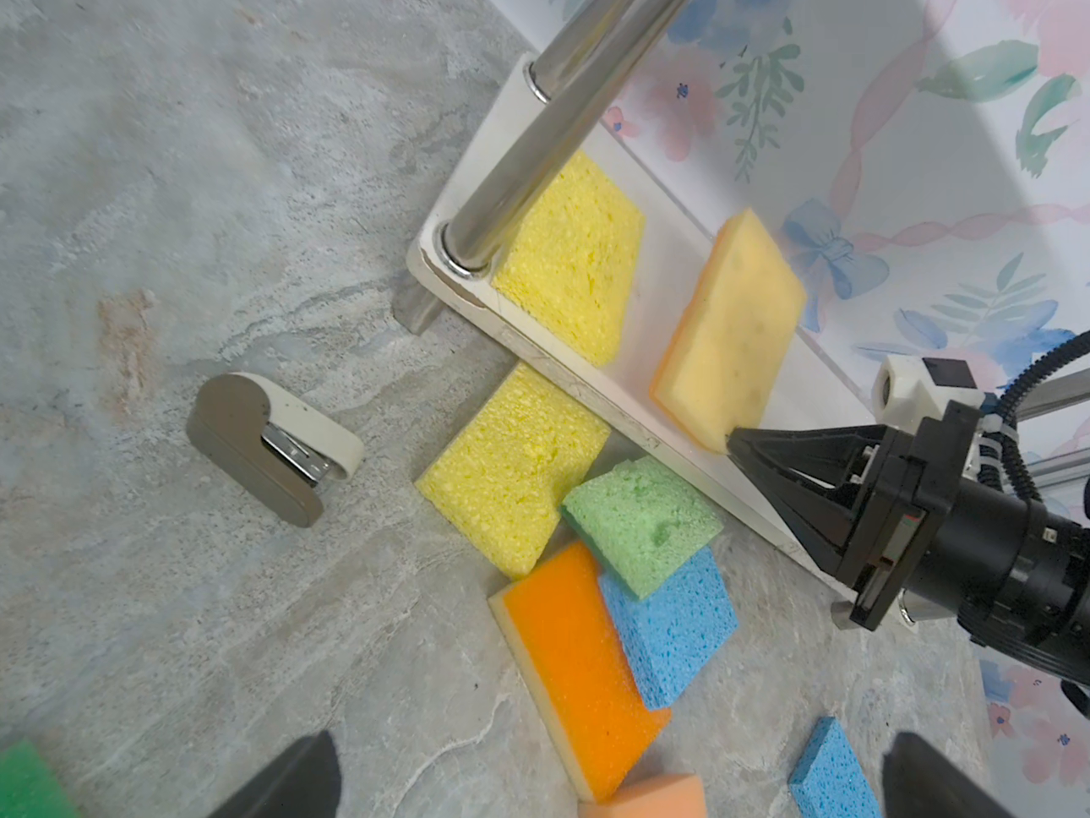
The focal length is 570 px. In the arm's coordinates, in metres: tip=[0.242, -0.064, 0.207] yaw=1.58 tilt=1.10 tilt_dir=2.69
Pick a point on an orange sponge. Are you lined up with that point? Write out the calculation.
Orange sponge: pixel (551, 613)
Spot straight below the gripper: (280, 755)
Error right in the picture ~ 0.115 m
Error up in the picture ~ 0.062 m
Picture right, in the arm's axes = (cos(yaw), sin(yaw)) = (cos(1.58), sin(1.58)) = (-0.009, 1.000)
Picture up, in the arm's axes = (-sin(yaw), cos(yaw)) = (-1.000, -0.009)
Move = error right * picture right + error up * picture up = 0.115 * (-0.009, 1.000) + 0.062 * (-1.000, -0.009) = (-0.063, 0.114) m
New position = tip + move = (0.242, -0.064) + (-0.063, 0.114) = (0.179, 0.050) m
Distance to move = sqrt((-0.063)**2 + 0.114**2) = 0.130 m
Lined up (within 0.02 m)? 0.130 >= 0.02, so no
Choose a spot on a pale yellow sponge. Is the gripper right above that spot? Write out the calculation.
Pale yellow sponge: pixel (500, 480)
Spot straight below the gripper: (280, 755)
Error right in the picture ~ 0.079 m
Error up in the picture ~ 0.126 m
Picture right, in the arm's axes = (cos(yaw), sin(yaw)) = (cos(1.58), sin(1.58)) = (-0.009, 1.000)
Picture up, in the arm's axes = (-sin(yaw), cos(yaw)) = (-1.000, -0.009)
Move = error right * picture right + error up * picture up = 0.079 * (-0.009, 1.000) + 0.126 * (-1.000, -0.009) = (-0.127, 0.078) m
New position = tip + move = (0.242, -0.064) + (-0.127, 0.078) = (0.115, 0.014) m
Distance to move = sqrt((-0.127)**2 + 0.078**2) = 0.149 m
Lined up (within 0.02 m)? 0.149 >= 0.02, so no
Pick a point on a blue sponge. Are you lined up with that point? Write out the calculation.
Blue sponge: pixel (833, 793)
Spot straight below the gripper: (280, 755)
Error right in the picture ~ 0.391 m
Error up in the picture ~ -0.032 m
Picture right, in the arm's axes = (cos(yaw), sin(yaw)) = (cos(1.58), sin(1.58)) = (-0.009, 1.000)
Picture up, in the arm's axes = (-sin(yaw), cos(yaw)) = (-1.000, -0.009)
Move = error right * picture right + error up * picture up = 0.391 * (-0.009, 1.000) + (-0.032) * (-1.000, -0.009) = (0.028, 0.391) m
New position = tip + move = (0.242, -0.064) + (0.028, 0.391) = (0.270, 0.327) m
Distance to move = sqrt(0.028**2 + 0.391**2) = 0.392 m
Lined up (within 0.02 m)? 0.392 >= 0.02, so no
